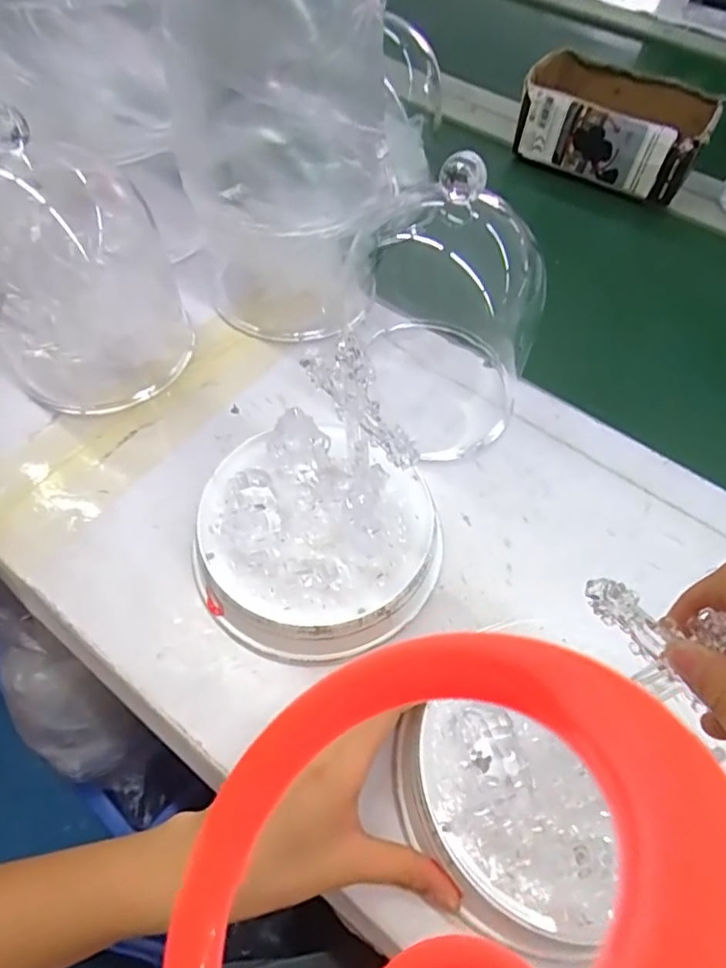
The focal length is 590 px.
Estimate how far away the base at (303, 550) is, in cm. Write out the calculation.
Endpoints: (298, 410), (298, 662)
Physical size: about 15.0 cm
Size in pixels = 662 - 410 = 252 px
Distance from the camera = focal length * physical size / size in pixels = 590 * 15.0 / 252 = 35.1 cm
